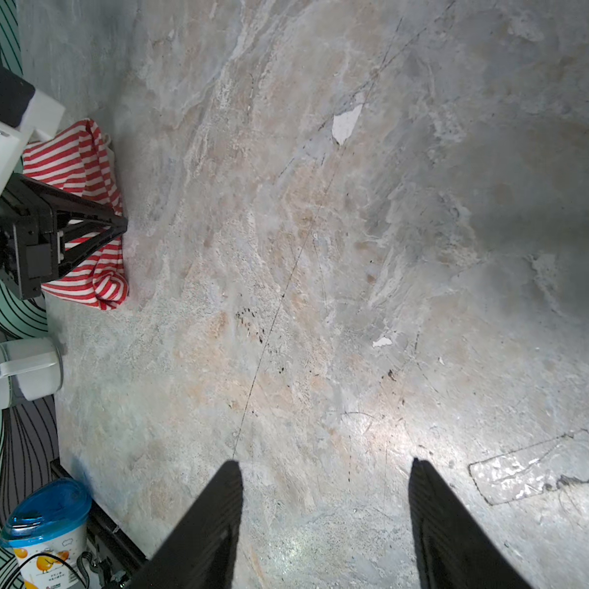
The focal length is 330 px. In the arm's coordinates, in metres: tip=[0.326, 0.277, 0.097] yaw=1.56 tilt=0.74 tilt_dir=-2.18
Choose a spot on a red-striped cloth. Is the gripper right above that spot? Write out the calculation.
Red-striped cloth: pixel (70, 162)
Where the gripper would land: (427, 385)
Error right in the picture: about -0.359 m
Error up in the picture: about 0.152 m
Picture right, in the arm's axes = (cos(yaw), sin(yaw)) = (cos(1.56), sin(1.56)) = (0.011, 1.000)
Picture up, in the arm's axes = (-sin(yaw), cos(yaw)) = (-1.000, 0.011)
Move = error right * picture right + error up * picture up = -0.359 * (0.011, 1.000) + 0.152 * (-1.000, 0.011) = (-0.156, -0.357) m
Target = tip + move = (0.326, 0.277) + (-0.156, -0.357) = (0.170, -0.080) m
Distance to move = sqrt((-0.156)^2 + (-0.357)^2) = 0.390 m
Lined up (within 0.02 m)? 0.390 >= 0.02, so no
